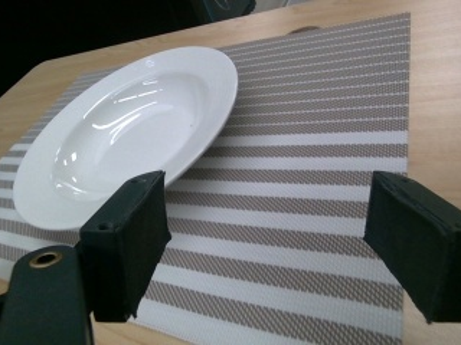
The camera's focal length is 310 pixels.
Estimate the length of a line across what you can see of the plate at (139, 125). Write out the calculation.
Real size ≈ 20.2 cm
Opposite edges: (13, 192), (237, 80)
Apparent size = √((237 − 13)² + (192 − 80)²) = 250 px
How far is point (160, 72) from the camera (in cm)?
31.7
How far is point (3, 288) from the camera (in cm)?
24.0
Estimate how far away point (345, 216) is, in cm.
17.7
